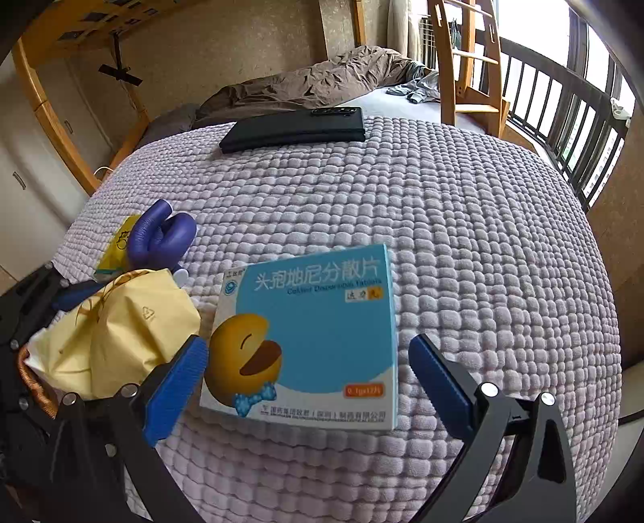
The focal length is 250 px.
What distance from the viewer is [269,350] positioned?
0.095 m

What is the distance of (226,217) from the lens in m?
0.181

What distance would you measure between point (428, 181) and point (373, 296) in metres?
0.133

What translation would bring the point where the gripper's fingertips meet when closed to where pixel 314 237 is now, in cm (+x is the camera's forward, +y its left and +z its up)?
(2.8, -0.2, 5.8)

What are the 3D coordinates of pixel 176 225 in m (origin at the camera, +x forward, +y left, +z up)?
(0.138, 0.084, 0.029)

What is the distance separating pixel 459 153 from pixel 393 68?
5.734 ft

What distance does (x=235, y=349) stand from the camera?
0.327 feet

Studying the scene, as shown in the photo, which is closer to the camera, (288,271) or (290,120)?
(288,271)

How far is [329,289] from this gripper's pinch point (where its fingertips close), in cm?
4.0

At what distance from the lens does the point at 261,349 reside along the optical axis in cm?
9.7

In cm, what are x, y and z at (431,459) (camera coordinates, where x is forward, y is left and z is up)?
(8.0, -5.7, -8.9)

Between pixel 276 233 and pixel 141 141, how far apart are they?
172.5 cm

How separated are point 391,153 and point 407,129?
0.060 metres

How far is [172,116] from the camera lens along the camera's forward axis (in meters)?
1.339

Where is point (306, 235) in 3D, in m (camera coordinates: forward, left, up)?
(0.160, 0.002, 0.023)

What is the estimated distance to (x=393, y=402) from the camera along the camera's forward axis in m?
0.072

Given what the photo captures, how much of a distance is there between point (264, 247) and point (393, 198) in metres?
0.097

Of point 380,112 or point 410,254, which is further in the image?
point 380,112

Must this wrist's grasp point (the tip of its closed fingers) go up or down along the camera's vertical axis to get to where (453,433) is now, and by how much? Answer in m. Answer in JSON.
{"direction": "down", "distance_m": 0.017}

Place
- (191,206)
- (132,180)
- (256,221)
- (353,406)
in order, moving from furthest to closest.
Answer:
1. (132,180)
2. (191,206)
3. (256,221)
4. (353,406)

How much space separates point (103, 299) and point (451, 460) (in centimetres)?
18.4

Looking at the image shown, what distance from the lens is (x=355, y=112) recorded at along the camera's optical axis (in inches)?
8.78

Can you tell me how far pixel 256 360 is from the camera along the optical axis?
9.5 centimetres

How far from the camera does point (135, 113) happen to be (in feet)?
4.574

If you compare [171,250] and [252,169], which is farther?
[252,169]

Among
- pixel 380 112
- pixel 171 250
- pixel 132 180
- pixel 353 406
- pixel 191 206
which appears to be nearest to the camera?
pixel 353 406

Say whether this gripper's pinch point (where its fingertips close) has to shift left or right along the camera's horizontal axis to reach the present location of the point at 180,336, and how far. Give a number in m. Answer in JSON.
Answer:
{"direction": "left", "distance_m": 0.060}
